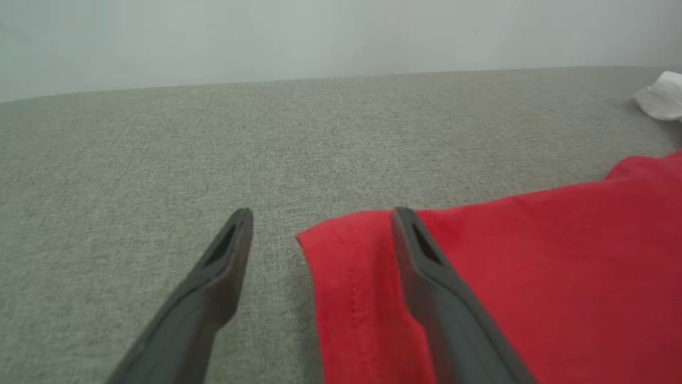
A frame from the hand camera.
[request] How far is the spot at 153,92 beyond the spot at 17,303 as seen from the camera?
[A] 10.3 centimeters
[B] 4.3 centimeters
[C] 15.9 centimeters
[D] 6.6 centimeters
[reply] C
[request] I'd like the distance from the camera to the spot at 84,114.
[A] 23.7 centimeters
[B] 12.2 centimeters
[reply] A
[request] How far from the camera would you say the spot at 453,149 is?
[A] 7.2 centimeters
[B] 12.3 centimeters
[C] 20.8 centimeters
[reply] C
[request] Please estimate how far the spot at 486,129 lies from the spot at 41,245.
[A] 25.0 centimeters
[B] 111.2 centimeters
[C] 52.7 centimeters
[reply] A
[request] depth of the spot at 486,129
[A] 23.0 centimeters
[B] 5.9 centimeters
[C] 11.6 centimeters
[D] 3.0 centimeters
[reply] A
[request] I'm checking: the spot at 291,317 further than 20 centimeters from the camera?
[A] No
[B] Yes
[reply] A
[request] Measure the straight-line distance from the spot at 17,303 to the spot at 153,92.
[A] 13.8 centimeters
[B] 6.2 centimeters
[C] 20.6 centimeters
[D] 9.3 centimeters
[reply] C
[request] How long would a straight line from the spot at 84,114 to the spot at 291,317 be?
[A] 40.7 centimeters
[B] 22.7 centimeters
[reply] B
